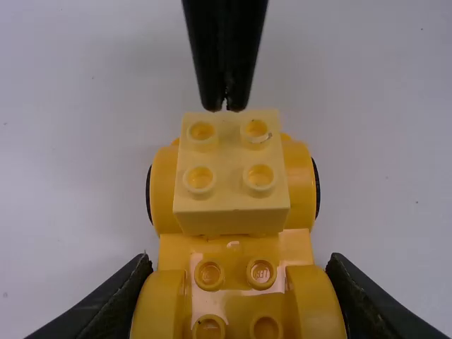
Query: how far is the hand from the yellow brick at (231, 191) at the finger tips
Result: approx 0.036 meters
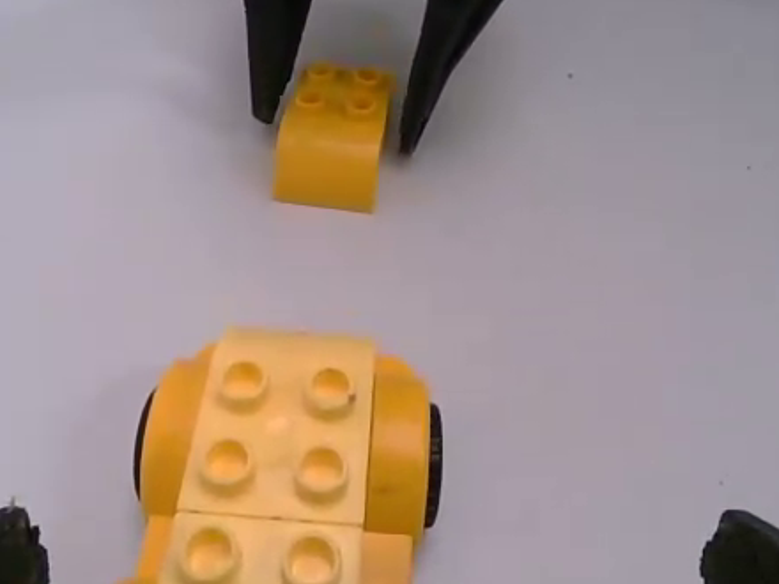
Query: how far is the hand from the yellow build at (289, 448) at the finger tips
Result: approx 0.033 meters
